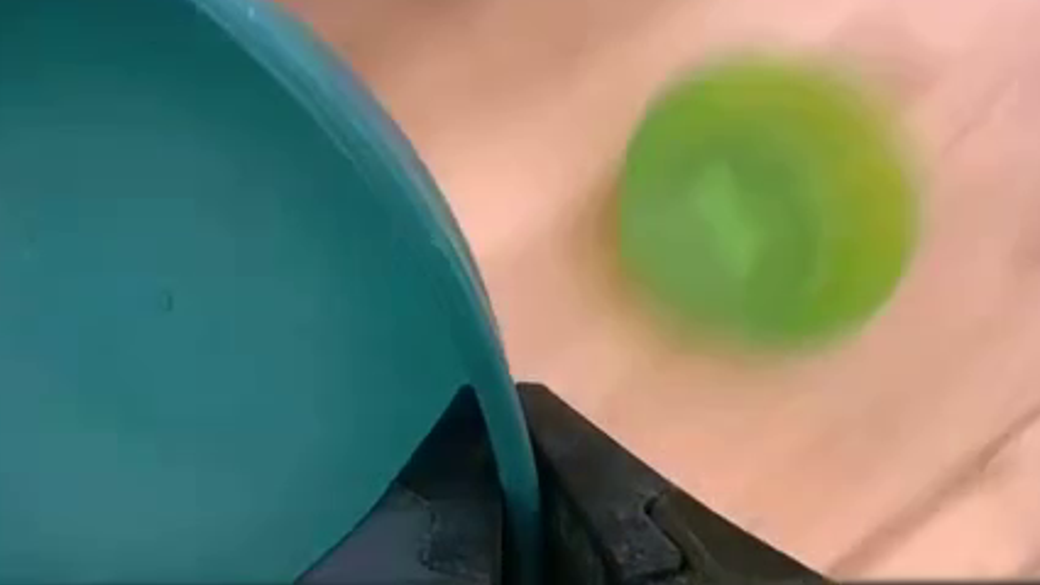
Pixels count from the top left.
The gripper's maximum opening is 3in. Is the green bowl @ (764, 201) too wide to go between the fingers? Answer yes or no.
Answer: yes
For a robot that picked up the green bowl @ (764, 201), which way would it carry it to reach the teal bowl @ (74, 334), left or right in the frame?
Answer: left
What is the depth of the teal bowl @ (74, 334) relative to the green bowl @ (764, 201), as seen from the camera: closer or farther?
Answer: closer
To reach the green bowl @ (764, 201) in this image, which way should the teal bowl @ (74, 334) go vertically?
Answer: up
